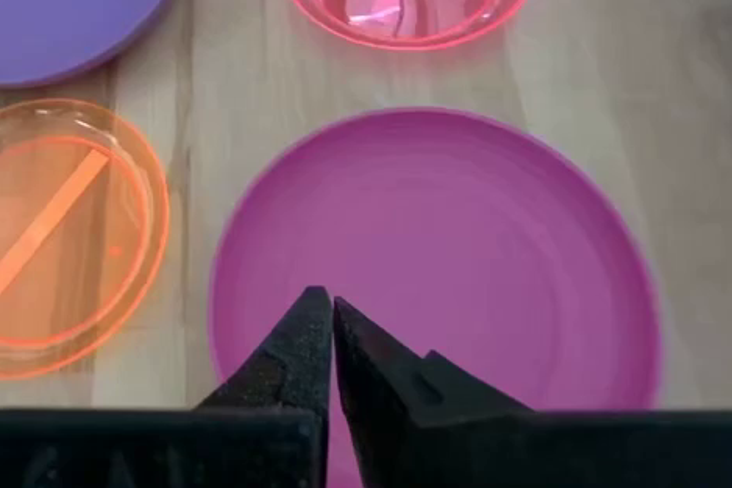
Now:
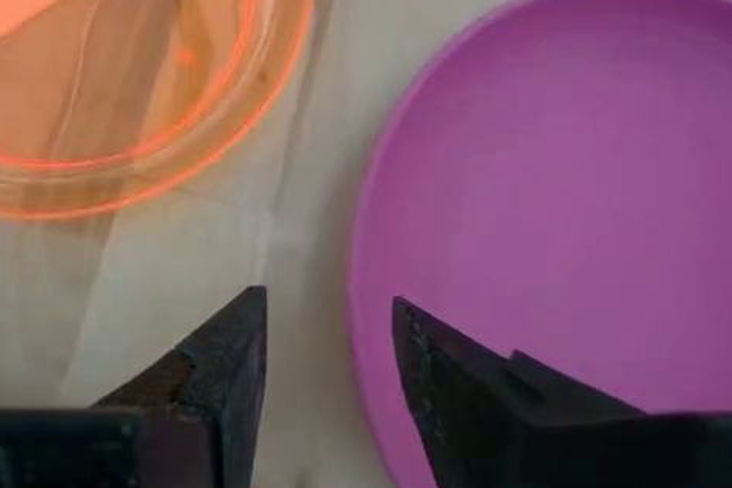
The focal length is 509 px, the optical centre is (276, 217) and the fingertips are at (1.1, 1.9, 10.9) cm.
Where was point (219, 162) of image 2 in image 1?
[142, 303]
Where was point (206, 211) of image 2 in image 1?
[146, 335]
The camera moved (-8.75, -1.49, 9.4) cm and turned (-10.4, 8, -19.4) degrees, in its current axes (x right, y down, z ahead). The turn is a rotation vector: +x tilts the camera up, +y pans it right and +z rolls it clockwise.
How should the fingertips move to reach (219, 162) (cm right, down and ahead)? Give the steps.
In image 1: (142, 303)
Lens distortion: small
Without the rotation = (142, 303) rotated by (10.4, -8, 19.4) degrees = (58, 150)
Shift in x = 58 - 219 = -161 px
Pixels from centre = 58 - 276 = -218 px
Depth = (focal length * move right - pixels from centre * move ahead) / shift = (509 * (-8.75) - (-218) * 9.4) / (-161) = (-4453.75 - (-2049.2)) / (-161) = -2404.55 / (-161) = 14.9 cm
Right of the camera = (x - centre x) * depth / focal length = (219 - 276) * 14.9 / 509 = -1.7 cm
Down from the camera = (y - centre y) * depth / focal length = (162 - 217) * 14.9 / 509 = -1.6 cm
From the fingertips = (right, down, depth) - fingertips = (-1.7, -1.6, 14.9) - (1.1, 1.9, 10.9) = (-2.8, -3.5, 4.0) cm
Between the fingers? no
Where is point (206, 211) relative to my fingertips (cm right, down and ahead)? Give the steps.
In image 1: (146, 335)
Lens distortion: small
Without the rotation = (146, 335) rotated by (10.4, -8, 19.4) degrees = (53, 182)
Shift in x = 53 - 206 = -153 px
Pixels from centre = 53 - 276 = -223 px
Depth = (focal length * move right - pixels from centre * move ahead) / shift = (509 * (-8.75) - (-223) * 9.4) / (-153) = (-4453.75 - (-2096.2)) / (-153) = -2357.55 / (-153) = 15.4 cm
Right of the camera = (x - centre x) * depth / focal length = (206 - 276) * 15.4 / 509 = -2.1 cm
Down from the camera = (y - centre y) * depth / focal length = (211 - 217) * 15.4 / 509 = -0.2 cm
From the fingertips = (right, down, depth) - fingertips = (-2.1, -0.2, 15.4) - (1.1, 1.9, 10.9) = (-3.2, -2.1, 4.5) cm
Between the fingers? no
